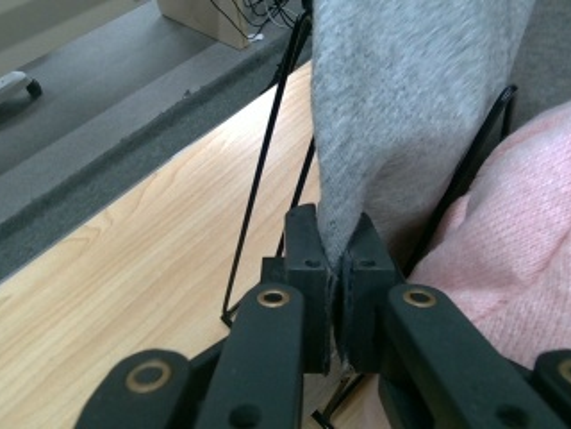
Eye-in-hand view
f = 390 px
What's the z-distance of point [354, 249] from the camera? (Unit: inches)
Maybe 3.5 in.
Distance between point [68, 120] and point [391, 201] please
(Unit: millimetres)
About 1556 mm, straight-line.
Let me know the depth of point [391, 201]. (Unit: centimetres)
I'd say 11.4 cm.
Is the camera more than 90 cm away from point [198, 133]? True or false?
true
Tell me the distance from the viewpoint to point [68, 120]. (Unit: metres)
About 1.394 m.
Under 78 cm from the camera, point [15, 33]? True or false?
false
